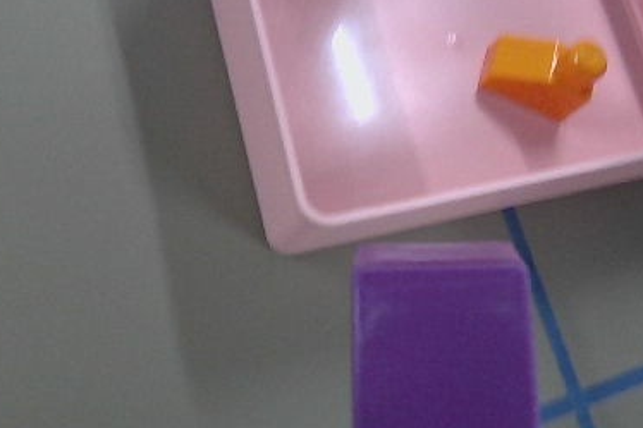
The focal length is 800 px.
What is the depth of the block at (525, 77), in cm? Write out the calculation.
Actual size ≈ 7.0 cm
Endpoints: (482, 74), (593, 82)
Apparent size = √((593 - 482)² + (82 - 74)²) = 111 px
Distance from the camera = focal length · actual size / apparent size = 800 · 7.0 / 111 = 50.5 cm
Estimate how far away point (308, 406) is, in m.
0.414
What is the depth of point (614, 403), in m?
0.472
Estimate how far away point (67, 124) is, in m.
0.422
